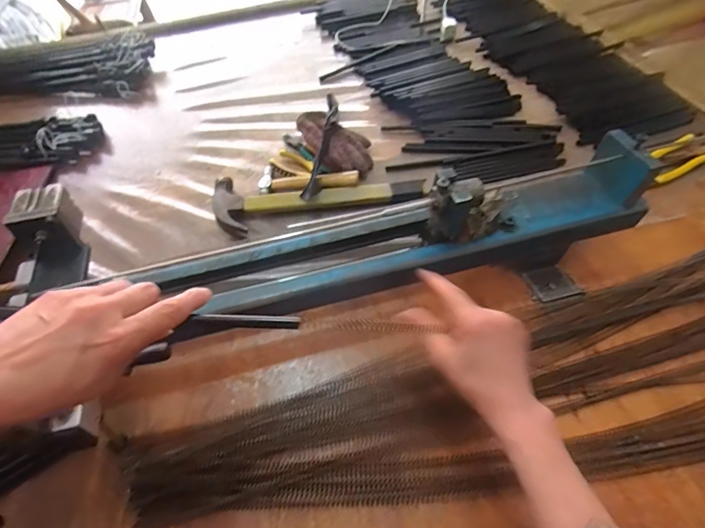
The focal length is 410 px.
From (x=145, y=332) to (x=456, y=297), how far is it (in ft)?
0.86

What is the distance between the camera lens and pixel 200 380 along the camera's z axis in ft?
1.55

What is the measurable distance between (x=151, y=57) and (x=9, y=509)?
0.93 meters

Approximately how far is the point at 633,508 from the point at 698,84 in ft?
7.57

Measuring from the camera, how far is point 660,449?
433mm

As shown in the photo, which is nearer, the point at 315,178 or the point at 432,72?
the point at 315,178

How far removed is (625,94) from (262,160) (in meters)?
0.67

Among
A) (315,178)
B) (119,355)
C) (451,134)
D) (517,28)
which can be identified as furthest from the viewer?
(517,28)

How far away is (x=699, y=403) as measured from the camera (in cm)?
46.5

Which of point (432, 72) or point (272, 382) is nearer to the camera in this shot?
point (272, 382)

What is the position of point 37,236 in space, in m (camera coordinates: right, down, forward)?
(-0.344, -0.030, 0.410)

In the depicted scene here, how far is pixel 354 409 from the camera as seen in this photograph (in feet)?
1.46

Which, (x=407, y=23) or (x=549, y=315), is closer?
(x=549, y=315)

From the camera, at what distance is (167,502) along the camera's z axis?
0.38 m

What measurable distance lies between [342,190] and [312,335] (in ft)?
0.78

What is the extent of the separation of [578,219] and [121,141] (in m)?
0.79

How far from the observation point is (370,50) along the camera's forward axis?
0.94 meters

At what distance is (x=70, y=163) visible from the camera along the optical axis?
2.342 feet

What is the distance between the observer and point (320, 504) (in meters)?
0.39

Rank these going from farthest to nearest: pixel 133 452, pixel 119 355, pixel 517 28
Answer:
1. pixel 517 28
2. pixel 133 452
3. pixel 119 355

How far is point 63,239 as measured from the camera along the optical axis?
42.1 centimetres

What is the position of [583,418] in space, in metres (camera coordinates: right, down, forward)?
(0.236, 0.161, 0.452)

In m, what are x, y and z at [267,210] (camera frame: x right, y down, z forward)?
(-0.132, -0.082, 0.613)
